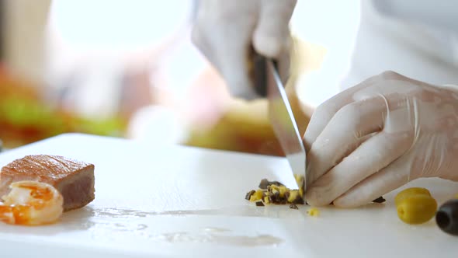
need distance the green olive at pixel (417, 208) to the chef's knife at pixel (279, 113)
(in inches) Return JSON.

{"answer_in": 6}

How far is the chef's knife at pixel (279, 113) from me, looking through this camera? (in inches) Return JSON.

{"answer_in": 25}

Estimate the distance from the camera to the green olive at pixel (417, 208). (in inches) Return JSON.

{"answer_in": 21}

